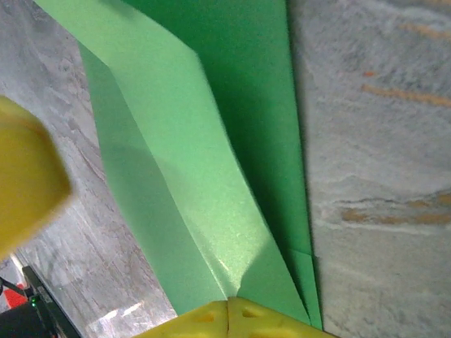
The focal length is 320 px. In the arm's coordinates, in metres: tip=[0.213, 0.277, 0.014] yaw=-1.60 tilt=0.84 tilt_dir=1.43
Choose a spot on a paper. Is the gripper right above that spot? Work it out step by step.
Paper: pixel (200, 162)
Spot straight below the gripper: (235, 311)
Offset right in the picture ≈ -0.005 m
Offset up in the picture ≈ 0.047 m
Picture right, in the arm's axes = (cos(yaw), sin(yaw)) = (cos(-1.60), sin(-1.60)) = (-0.029, -1.000)
Picture up, in the arm's axes = (-sin(yaw), cos(yaw)) = (1.000, -0.029)
Move = offset right × picture right + offset up × picture up = -0.005 × (-0.029, -1.000) + 0.047 × (1.000, -0.029) = (0.047, 0.004) m
Goal = tip + move = (0.213, 0.277) + (0.047, 0.004) = (0.260, 0.281) m
Length of the move = √(0.047² + 0.004²) = 0.047 m
Lined up (within 0.02 m)? 0.047 ≥ 0.02, so no
